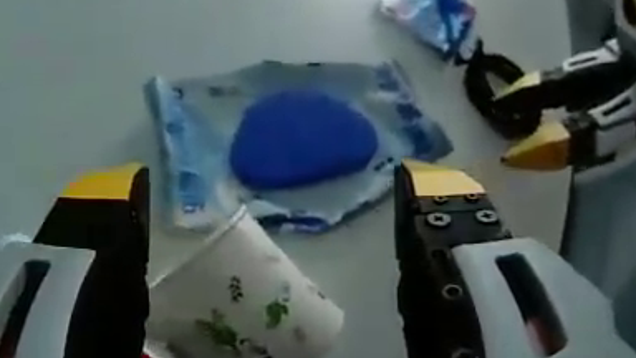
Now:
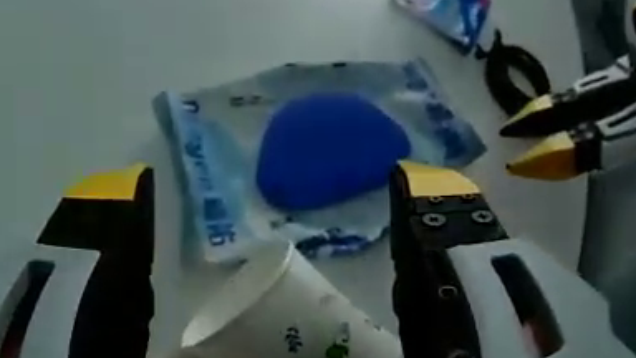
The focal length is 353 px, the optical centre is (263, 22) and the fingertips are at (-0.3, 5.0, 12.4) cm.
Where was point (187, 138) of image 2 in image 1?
[170, 119]
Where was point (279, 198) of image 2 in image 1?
[249, 178]
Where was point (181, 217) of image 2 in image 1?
[159, 188]
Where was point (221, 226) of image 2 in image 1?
[193, 197]
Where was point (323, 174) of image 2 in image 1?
[291, 160]
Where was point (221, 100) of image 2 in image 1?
[202, 90]
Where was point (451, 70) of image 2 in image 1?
[426, 74]
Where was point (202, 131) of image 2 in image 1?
[185, 115]
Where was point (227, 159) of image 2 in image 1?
[205, 141]
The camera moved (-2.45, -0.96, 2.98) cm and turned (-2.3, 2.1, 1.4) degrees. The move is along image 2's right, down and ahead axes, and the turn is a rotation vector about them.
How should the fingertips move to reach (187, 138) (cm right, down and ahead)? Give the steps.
In image 1: (170, 119)
Lens distortion: small
Corrected for the turn = (170, 119) rotated by (2.3, -2.1, -1.4) degrees = (159, 107)
Shift in y = 107 − 138 = -31 px
Pixels from centre = 107 − 22 = 85 px
Depth = (focal length × move down − pixels from centre × move ahead) / shift = (353 × (-0.96) − 85 × 2.98) / (-31) = (-338.88 − 253.3) / (-31) = -592.18 / (-31) = 19.1 cm
Right of the camera ≈ -4.3 cm
Down from the camera ≈ 6.7 cm
From the fingertips = (right, down, depth) − fingertips = (-4.3, 6.7, 19.1) − (-0.3, 5.0, 12.4) = (-4.0, 1.7, 6.7) cm
Would closing now pinch that exact spot? no
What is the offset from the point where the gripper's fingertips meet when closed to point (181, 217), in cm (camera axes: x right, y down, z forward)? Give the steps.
In image 1: (159, 188)
Lens distortion: too large to triangulate
Depth by eye ≈ 17.4 cm
Right of the camera ≈ -4.7 cm
Down from the camera ≈ 11.1 cm
From the fingertips = (right, down, depth) − fingertips = (-4.7, 11.1, 17.4) − (-0.3, 5.0, 12.4) = (-4.4, 6.1, 5.0) cm
Would closing now pinch that exact spot? no
